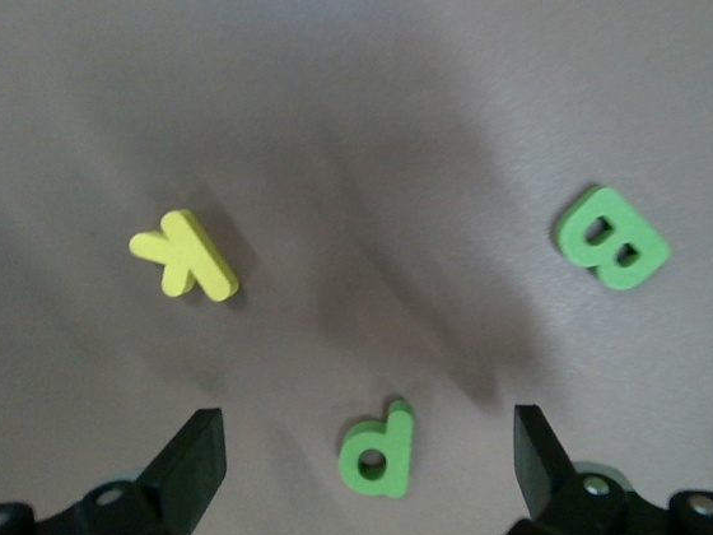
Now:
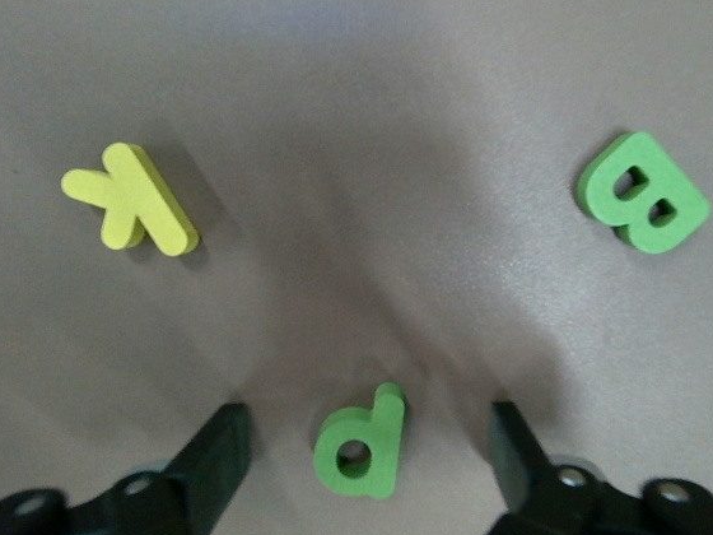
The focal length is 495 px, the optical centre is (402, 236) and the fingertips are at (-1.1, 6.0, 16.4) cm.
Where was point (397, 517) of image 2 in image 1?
[411, 513]
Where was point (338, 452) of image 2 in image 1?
[358, 459]
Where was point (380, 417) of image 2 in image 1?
[393, 429]
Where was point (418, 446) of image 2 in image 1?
[427, 453]
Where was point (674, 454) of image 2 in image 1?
[650, 459]
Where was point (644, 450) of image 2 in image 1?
[624, 456]
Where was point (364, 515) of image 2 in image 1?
[383, 511]
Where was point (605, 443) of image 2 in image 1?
[589, 450]
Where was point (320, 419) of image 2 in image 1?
[343, 432]
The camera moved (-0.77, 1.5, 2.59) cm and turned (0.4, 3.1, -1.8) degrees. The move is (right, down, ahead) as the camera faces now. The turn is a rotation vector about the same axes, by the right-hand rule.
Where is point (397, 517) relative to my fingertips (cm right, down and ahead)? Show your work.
In image 1: (411, 513)
Lens distortion: small
Corrected for the turn = (411, 513) rotated by (-0.4, -3.1, 1.8) degrees = (375, 518)
Parallax in x = 375 − 397 = -22 px
Pixels from centre = 375 − 402 = -27 px
Depth = (focal length × move right − pixels from centre × move ahead) / parallax = (495 × (-0.77) − (-27) × 2.59) / (-22) = (-381.15 − (-69.93)) / (-22) = -311.22 / (-22) = 14.1 cm
Right of the camera = (x − centre x) × depth / focal length = (397 − 402) × 14.1 / 495 = -0.1 cm
Down from the camera = (y − centre y) × depth / focal length = (517 − 236) × 14.1 / 495 = 8.0 cm
Offset = (right, down, depth) − fingertips = (-0.1, 8.0, 14.1) − (-1.1, 6.0, 16.4) = (1.0, 2.0, -2.3) cm
If I closed now, would that point be between the fingertips? no
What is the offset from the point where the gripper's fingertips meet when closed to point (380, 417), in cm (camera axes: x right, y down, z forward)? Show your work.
In image 1: (393, 429)
Lens distortion: small
Corrected for the turn = (393, 429) rotated by (-0.4, -3.1, 1.8) degrees = (360, 433)
Parallax in x = 360 − 380 = -20 px
Pixels from centre = 360 − 402 = -42 px
Depth = (focal length × move right − pixels from centre × move ahead) / parallax = (495 × (-0.77) − (-42) × 2.59) / (-20) = (-381.15 − (-108.78)) / (-20) = -272.37 / (-20) = 13.6 cm
Right of the camera = (x − centre x) × depth / focal length = (380 − 402) × 13.6 / 495 = -0.6 cm
Down from the camera = (y − centre y) × depth / focal length = (417 − 236) × 13.6 / 495 = 5.0 cm
Offset = (right, down, depth) − fingertips = (-0.6, 5.0, 13.6) − (-1.1, 6.0, 16.4) = (0.5, -1.0, -2.8) cm
If I closed now, would that point be between the fingertips? maybe
